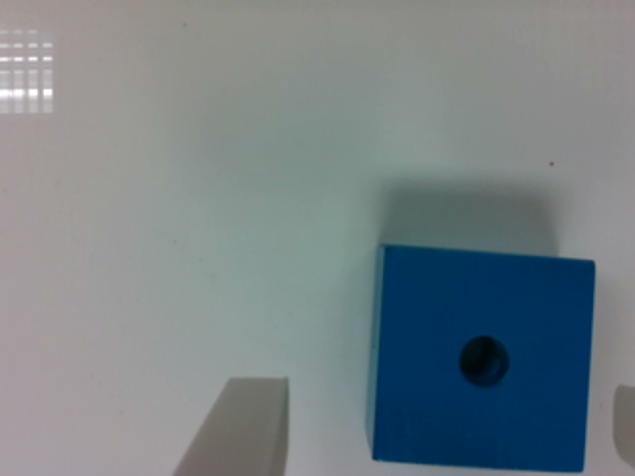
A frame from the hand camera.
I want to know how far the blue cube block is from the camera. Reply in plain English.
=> 21.4 cm from the camera.
